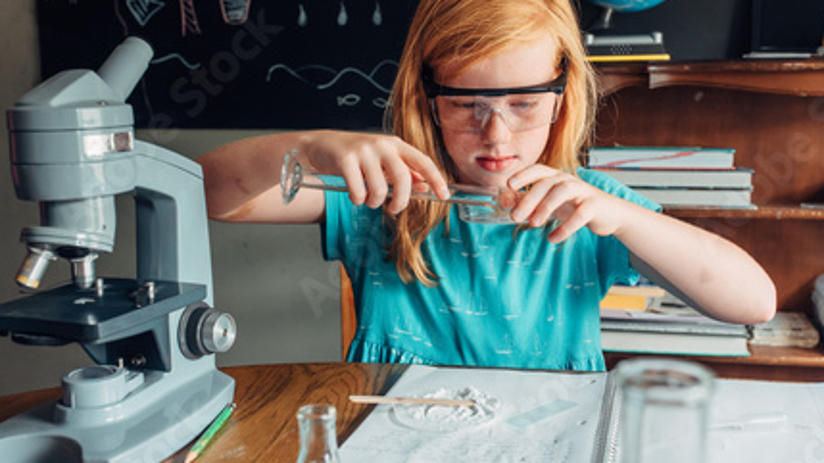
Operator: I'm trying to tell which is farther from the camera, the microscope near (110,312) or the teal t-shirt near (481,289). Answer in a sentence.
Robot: It's the teal t-shirt.
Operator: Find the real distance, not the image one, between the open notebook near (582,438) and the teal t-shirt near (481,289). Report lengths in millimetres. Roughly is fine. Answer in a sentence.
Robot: They're about 406 mm apart.
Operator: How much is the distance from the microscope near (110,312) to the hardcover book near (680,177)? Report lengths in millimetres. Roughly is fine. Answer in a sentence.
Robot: That's roughly 1035 mm.
